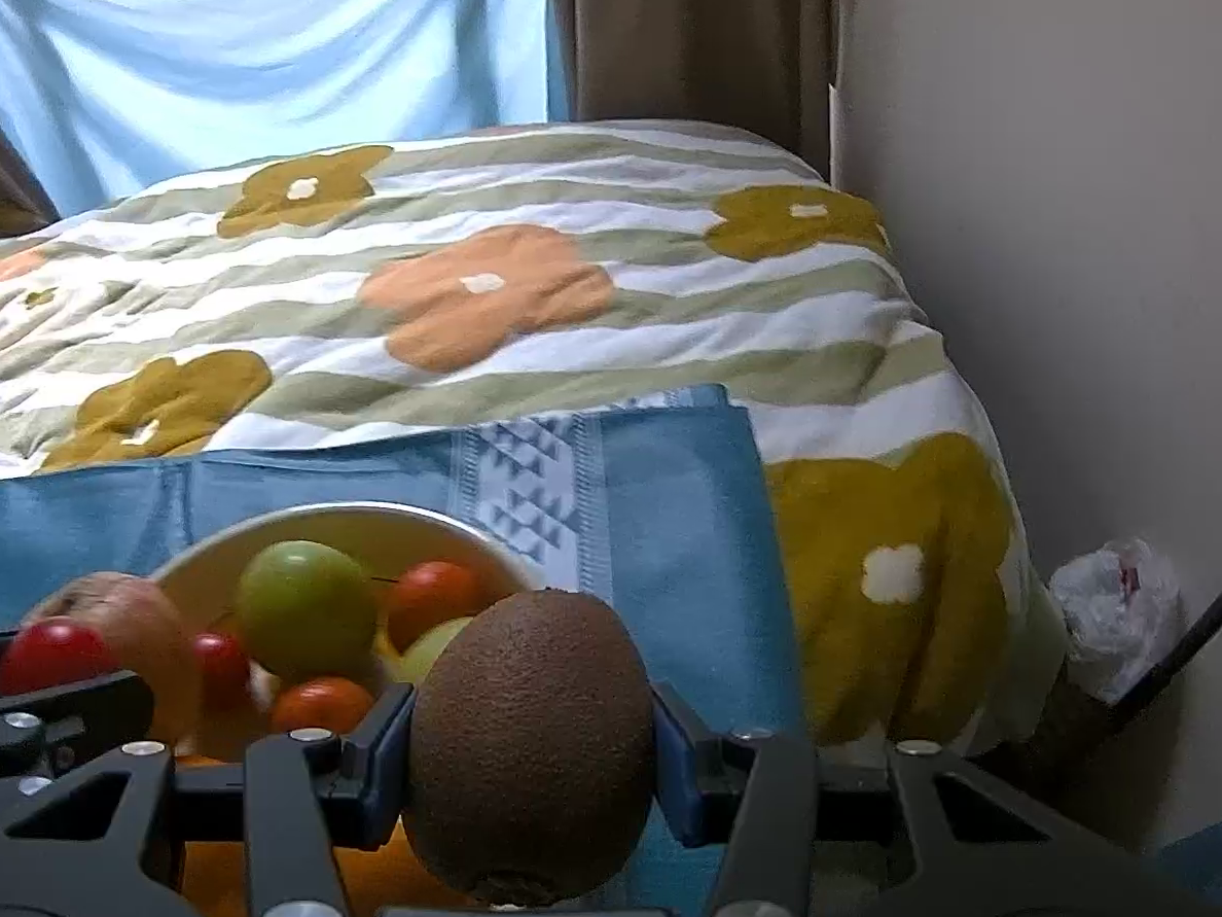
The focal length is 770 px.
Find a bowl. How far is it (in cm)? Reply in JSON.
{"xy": [386, 537], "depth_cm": 29.7}
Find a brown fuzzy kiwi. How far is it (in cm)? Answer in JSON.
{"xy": [534, 750], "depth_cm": 10.8}
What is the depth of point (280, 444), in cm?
67.8
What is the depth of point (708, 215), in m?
0.892
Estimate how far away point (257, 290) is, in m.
0.872
